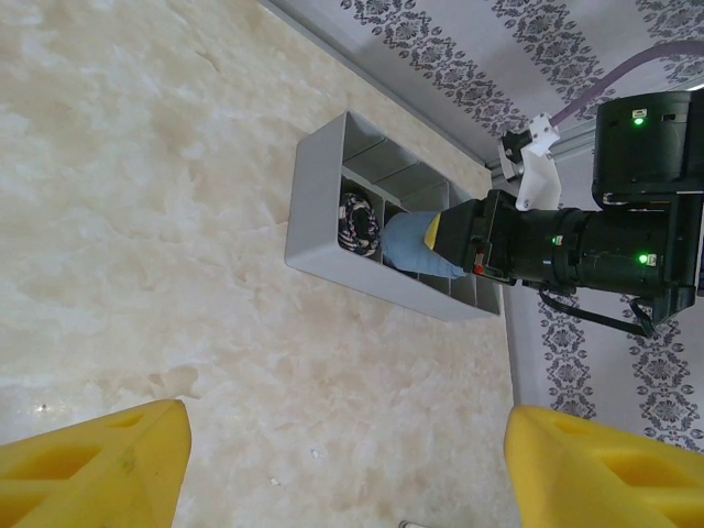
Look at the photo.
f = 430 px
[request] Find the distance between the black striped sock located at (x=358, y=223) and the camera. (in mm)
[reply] About 406 millimetres from the camera.
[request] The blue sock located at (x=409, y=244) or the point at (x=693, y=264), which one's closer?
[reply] The point at (x=693, y=264), I think.
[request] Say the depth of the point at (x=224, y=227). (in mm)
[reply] The depth is 402 millimetres.
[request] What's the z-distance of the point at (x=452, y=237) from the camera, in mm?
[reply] It's about 360 millimetres away.
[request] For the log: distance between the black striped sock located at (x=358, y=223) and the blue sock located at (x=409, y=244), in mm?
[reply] Roughly 57 millimetres in a straight line.
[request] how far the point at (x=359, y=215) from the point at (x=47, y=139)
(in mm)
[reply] About 255 millimetres.
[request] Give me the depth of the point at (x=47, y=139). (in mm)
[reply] About 311 millimetres.
